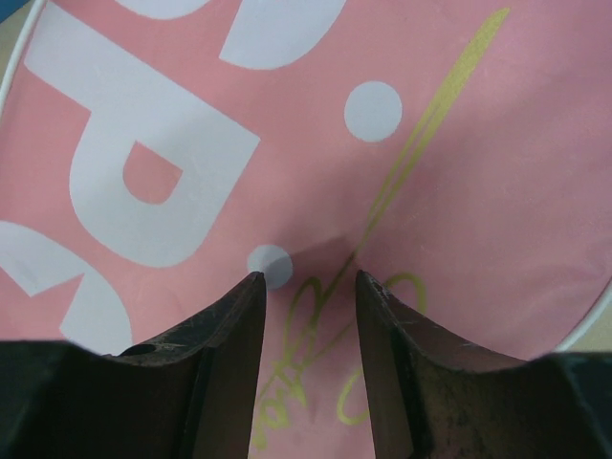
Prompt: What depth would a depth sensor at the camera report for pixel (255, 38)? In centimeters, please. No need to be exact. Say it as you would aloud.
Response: Fourteen centimetres

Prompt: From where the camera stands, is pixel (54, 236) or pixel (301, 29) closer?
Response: Pixel (301, 29)

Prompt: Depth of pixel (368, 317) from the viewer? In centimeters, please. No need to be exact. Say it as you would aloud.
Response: Eleven centimetres

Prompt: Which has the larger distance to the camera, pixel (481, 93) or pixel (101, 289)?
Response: Pixel (101, 289)

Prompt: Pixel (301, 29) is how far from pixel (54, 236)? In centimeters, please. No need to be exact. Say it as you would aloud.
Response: Fourteen centimetres

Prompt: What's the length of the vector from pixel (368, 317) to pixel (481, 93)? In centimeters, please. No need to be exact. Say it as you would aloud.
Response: Nine centimetres

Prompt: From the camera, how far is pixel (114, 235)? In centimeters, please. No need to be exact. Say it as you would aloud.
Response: Sixteen centimetres

